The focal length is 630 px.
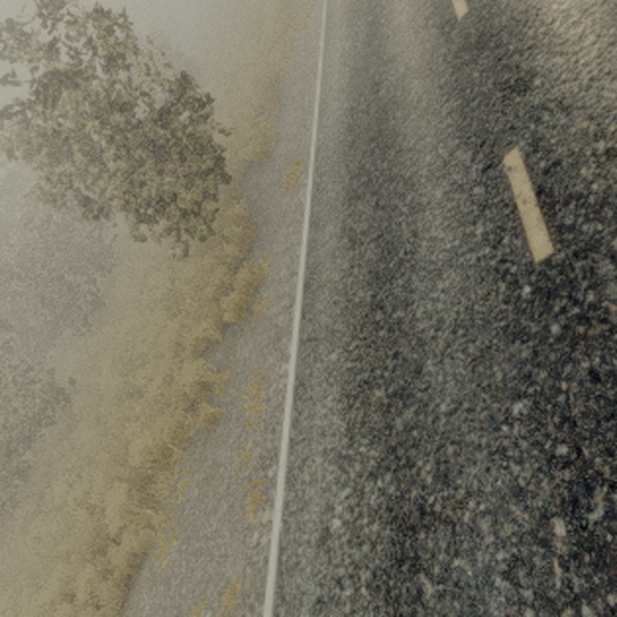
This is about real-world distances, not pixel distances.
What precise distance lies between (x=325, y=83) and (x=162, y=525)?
8872mm

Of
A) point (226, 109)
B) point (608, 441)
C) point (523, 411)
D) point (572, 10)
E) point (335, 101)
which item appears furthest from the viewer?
point (226, 109)

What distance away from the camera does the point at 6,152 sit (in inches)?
456

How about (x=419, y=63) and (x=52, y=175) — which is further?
(x=52, y=175)

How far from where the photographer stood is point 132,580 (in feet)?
31.9

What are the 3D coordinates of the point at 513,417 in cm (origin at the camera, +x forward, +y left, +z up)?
(459, -141, -73)

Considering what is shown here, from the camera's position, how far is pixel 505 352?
4928 millimetres

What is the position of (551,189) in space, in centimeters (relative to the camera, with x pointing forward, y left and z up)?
(533, -203, 103)

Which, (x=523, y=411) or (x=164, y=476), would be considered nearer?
(x=523, y=411)

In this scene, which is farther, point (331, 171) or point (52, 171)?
point (52, 171)

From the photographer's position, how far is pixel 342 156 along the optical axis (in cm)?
982

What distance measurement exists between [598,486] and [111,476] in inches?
368

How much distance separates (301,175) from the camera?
38.1ft

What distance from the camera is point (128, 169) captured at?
38.3 feet

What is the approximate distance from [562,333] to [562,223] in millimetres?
1000

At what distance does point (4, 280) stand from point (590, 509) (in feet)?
66.2

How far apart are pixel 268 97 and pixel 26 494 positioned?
12213 millimetres

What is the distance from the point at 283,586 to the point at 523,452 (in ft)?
9.25

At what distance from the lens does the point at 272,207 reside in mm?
12273

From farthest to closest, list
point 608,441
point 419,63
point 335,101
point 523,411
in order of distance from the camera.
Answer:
point 335,101, point 419,63, point 523,411, point 608,441

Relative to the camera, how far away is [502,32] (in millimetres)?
7298

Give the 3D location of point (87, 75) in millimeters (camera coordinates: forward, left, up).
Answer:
(10450, 3908, 4116)

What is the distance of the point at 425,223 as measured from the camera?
675 centimetres
